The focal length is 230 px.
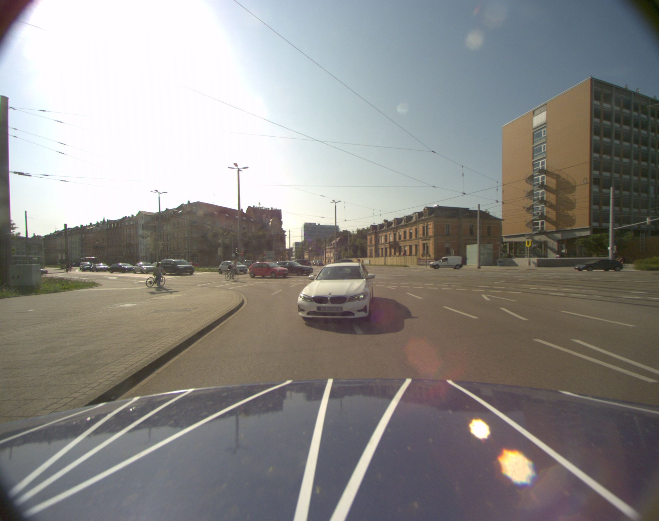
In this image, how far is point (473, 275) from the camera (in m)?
20.7

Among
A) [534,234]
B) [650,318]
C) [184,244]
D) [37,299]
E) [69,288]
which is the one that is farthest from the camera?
[184,244]

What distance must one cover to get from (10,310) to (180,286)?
29.1ft

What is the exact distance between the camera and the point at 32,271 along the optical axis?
1197 centimetres

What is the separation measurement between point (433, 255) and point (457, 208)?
588 inches

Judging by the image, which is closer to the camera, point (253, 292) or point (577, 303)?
point (577, 303)

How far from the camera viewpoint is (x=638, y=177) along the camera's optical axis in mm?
52967

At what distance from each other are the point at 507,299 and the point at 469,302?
6.47ft

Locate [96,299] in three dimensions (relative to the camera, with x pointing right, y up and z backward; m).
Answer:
(-10.91, -1.69, -10.80)

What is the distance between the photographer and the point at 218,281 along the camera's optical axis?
1987 centimetres

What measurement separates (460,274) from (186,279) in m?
26.7

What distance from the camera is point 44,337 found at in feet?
17.8

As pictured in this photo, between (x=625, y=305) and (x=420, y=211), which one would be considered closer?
(x=625, y=305)

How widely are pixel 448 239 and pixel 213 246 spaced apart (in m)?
60.1

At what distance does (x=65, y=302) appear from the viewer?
993 centimetres

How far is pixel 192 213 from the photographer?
66.1 m

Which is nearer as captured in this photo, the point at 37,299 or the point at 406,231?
the point at 37,299

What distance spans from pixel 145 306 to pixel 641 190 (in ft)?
304

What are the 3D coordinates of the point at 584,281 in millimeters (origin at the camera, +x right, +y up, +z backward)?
(16652, -1213, -15184)

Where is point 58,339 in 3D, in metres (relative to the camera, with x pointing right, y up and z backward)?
(-6.10, -1.71, -5.19)

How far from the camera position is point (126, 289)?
14.3 meters

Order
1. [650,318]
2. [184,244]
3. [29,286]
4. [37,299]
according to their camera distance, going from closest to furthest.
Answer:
[650,318] < [37,299] < [29,286] < [184,244]

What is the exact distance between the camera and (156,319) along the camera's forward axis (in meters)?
6.82
